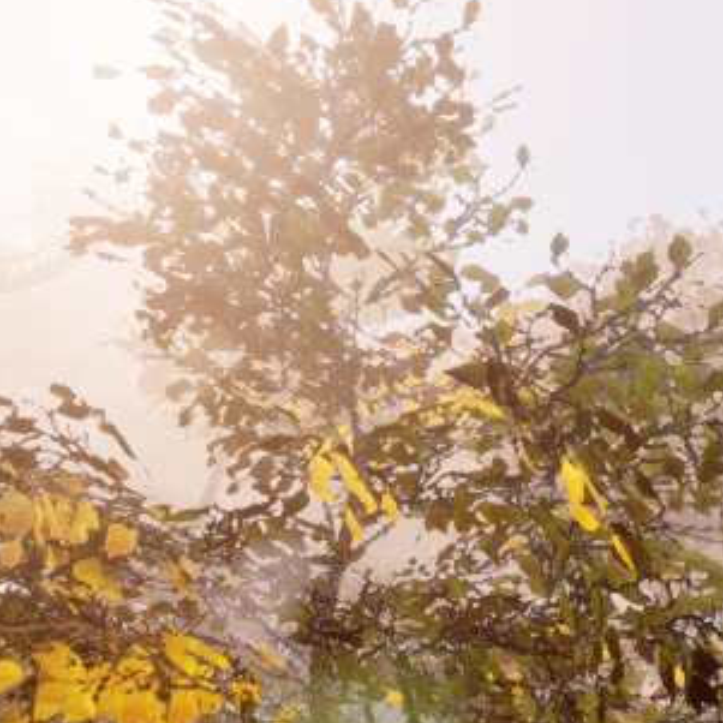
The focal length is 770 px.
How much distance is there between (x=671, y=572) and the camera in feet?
17.3

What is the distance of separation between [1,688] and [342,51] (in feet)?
13.5

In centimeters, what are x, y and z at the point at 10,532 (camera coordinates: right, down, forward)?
(-192, 93, 385)

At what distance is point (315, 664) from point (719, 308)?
343 cm

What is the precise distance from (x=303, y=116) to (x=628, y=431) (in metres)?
2.78

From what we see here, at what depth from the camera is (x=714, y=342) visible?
5.19 metres

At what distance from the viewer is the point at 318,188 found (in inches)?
195

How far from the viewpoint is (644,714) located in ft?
16.2

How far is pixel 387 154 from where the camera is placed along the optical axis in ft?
16.4

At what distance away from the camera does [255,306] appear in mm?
5632

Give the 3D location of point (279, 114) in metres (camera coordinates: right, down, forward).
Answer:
(-0.60, -1.62, 5.38)

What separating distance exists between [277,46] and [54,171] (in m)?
67.3

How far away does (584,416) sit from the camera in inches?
150

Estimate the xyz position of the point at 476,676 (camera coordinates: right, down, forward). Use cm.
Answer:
(58, 167, 404)

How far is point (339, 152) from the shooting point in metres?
5.10

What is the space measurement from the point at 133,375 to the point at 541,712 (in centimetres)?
7575

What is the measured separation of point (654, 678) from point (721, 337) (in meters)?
40.9

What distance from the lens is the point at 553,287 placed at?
5575 mm
